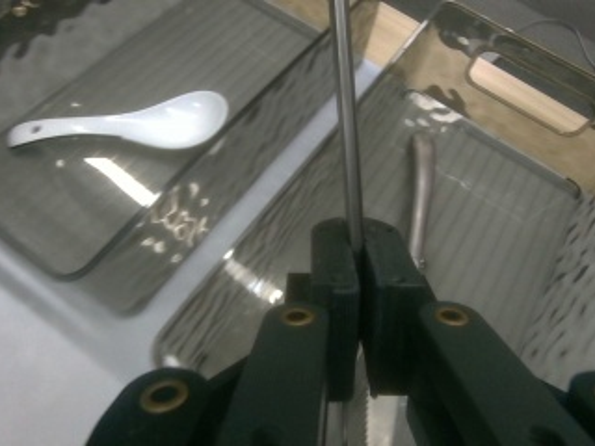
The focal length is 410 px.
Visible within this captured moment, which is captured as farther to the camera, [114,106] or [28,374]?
[114,106]

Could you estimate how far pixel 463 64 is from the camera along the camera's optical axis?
0.270 metres

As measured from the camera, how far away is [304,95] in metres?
0.247

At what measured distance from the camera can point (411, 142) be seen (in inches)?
11.06

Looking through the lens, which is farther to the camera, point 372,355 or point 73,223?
point 73,223

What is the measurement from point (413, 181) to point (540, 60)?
104mm

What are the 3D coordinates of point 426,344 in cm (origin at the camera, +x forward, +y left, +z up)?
(6.6, -2.2, -2.0)

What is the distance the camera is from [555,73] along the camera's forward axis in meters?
0.239

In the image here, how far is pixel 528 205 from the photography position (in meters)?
0.275

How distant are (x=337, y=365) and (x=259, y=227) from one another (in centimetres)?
10.5

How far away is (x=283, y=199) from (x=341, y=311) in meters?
0.113

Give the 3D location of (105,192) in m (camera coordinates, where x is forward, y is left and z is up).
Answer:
(0.251, 0.117, 0.019)

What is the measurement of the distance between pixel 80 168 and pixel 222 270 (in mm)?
148

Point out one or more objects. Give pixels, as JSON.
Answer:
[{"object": "thin metal utensil", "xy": [346, 112]}]

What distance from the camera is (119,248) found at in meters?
0.167

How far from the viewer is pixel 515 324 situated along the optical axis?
0.786ft

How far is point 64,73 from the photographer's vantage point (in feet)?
0.907

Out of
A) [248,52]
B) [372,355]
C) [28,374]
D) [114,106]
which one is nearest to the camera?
[372,355]
